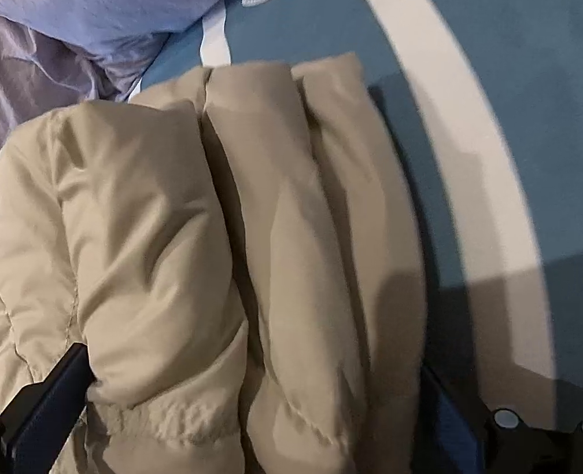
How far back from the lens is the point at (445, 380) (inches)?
3.7 in.

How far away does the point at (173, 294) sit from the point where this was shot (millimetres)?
The camera is 82 mm from the point at (173, 294).

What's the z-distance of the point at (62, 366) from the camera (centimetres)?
Its depth is about 7.9 cm.

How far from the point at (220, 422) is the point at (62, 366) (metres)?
Roughly 0.048 m.

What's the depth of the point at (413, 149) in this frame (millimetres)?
Roughly 135 mm from the viewpoint.

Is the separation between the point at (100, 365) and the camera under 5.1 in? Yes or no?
yes

